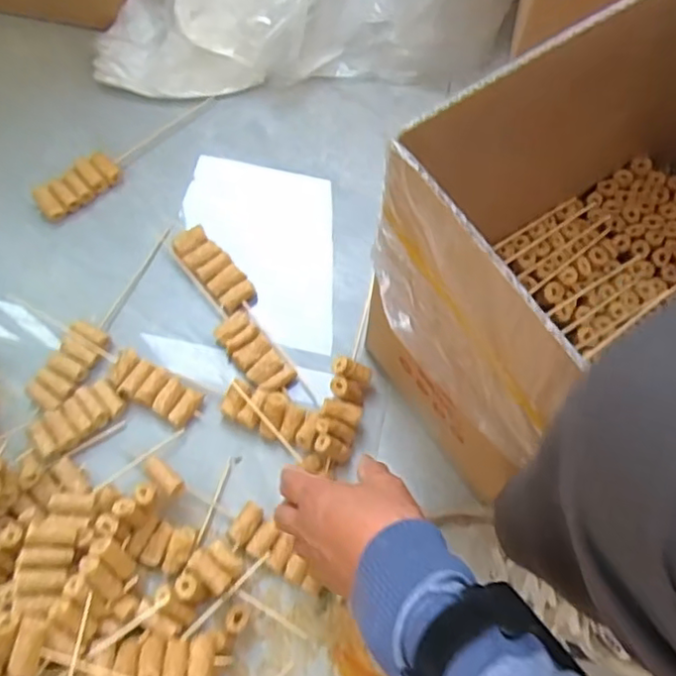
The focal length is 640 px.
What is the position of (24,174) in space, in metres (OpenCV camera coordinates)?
(-0.349, -0.182, 0.708)

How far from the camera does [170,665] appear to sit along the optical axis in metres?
0.48

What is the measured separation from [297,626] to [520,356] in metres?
0.35

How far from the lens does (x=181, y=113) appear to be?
729mm

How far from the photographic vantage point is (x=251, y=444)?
61.0cm

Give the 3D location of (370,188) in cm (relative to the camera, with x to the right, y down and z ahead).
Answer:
(3.6, -16.5, 70.1)

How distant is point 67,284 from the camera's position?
666mm

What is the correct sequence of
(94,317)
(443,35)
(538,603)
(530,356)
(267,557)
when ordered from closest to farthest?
(530,356), (538,603), (267,557), (94,317), (443,35)

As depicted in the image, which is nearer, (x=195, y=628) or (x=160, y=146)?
(x=195, y=628)

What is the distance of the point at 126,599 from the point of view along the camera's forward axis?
524 mm

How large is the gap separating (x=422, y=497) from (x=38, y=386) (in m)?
0.38

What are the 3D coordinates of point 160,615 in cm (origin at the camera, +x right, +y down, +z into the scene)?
(-14.6, 22.8, 52.3)

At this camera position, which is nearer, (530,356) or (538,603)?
(530,356)

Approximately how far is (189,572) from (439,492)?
0.761 feet

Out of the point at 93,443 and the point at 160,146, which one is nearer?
the point at 93,443

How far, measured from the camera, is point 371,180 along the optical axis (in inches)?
27.89

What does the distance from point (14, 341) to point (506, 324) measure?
0.52 m

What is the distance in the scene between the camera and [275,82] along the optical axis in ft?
2.41

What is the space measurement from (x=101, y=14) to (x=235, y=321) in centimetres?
41.7

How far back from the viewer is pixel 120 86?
28.79 inches

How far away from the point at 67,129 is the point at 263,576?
1.739ft

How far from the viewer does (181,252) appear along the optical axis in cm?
65.8

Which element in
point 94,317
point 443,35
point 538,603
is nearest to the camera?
point 538,603
